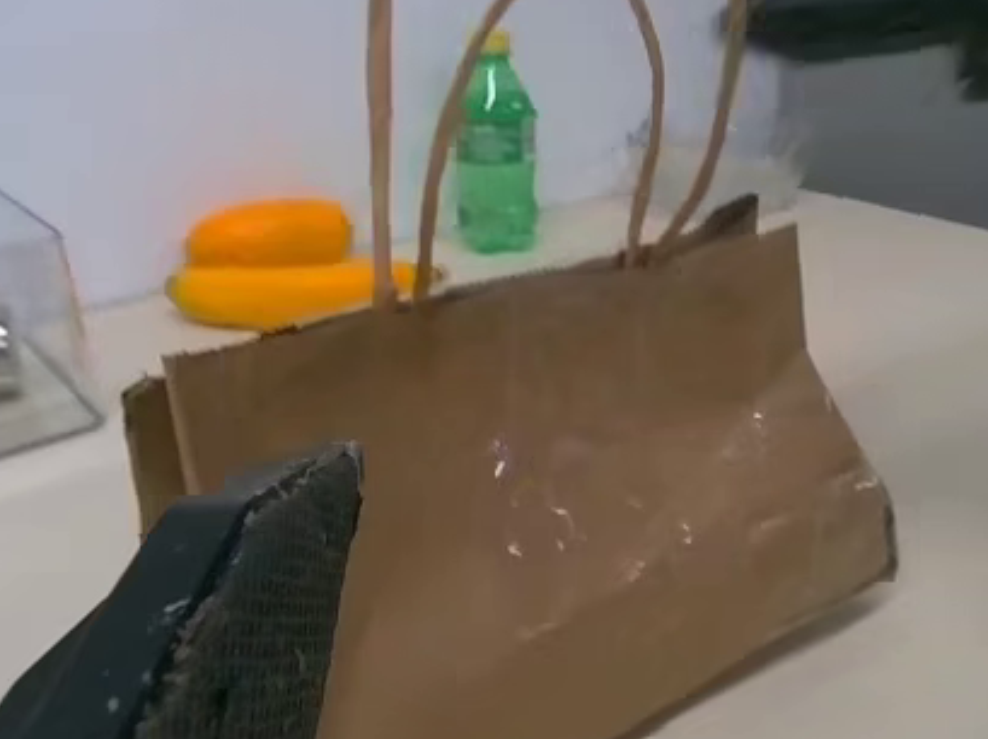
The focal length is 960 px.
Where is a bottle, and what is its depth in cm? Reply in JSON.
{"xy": [496, 143], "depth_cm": 68.2}
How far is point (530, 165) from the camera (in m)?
0.705
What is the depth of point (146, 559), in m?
0.072
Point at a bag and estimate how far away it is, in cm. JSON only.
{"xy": [624, 489], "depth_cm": 25.9}
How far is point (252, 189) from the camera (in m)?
0.670
